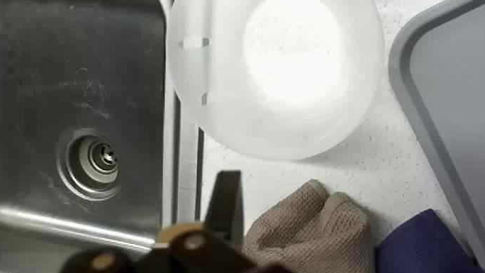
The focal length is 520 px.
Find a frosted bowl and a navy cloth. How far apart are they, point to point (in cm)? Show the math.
Frosted bowl: at (276, 50), depth ~ 54.7 cm
Navy cloth: at (425, 261), depth ~ 51.5 cm
Gap across the image ~ 26.2 cm
Depth gap = 54.7 - 51.5 = 3.2 cm
Distance = sqrt(gap across the image**2 + depth gap**2) = sqrt(26.2**2 + 3.2**2) = 26.4 cm
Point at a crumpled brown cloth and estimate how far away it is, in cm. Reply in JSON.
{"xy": [322, 235], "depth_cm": 54.1}
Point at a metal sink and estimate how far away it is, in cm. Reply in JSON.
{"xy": [3, 43], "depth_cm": 76.1}
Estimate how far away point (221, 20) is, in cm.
53.8
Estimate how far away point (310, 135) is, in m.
0.508
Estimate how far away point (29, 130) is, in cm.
79.7
